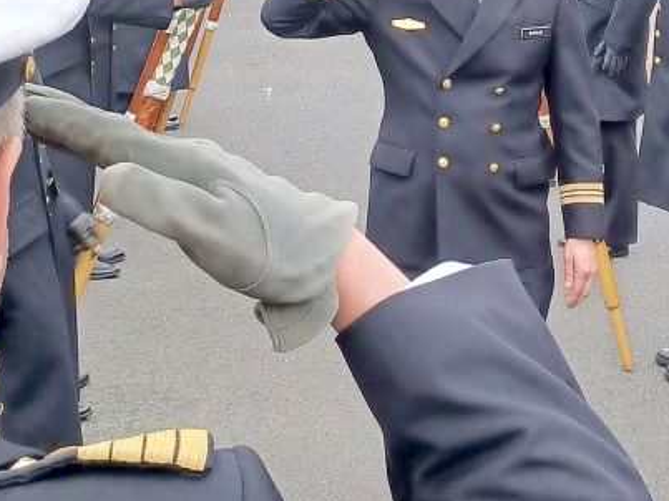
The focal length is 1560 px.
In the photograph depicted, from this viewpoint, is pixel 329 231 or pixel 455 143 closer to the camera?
pixel 329 231

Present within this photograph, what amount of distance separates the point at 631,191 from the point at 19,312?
5.29 m

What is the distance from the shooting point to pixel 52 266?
3.01 m

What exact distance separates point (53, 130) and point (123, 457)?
0.39 meters

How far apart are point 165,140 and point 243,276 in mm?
140

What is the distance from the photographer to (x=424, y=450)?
123cm

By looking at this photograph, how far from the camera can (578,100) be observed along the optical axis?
466 centimetres

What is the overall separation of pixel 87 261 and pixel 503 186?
1.22 meters

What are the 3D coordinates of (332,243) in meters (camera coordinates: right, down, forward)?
(0.00, -0.01, 1.26)

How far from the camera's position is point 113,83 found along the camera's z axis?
895 centimetres

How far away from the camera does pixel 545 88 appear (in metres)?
4.74

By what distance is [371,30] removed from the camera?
470cm

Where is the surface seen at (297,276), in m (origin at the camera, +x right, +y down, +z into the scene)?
(-0.03, 0.02, 1.23)

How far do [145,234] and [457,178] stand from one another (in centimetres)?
428

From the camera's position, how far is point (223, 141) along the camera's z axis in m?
10.7

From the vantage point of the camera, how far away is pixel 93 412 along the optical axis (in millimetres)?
5659

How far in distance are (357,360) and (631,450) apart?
4161mm

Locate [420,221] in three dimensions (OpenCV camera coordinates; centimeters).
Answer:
(26, -9, 463)

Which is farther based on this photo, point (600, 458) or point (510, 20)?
point (510, 20)

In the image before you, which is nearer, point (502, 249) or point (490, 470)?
point (490, 470)

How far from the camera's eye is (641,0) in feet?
25.2
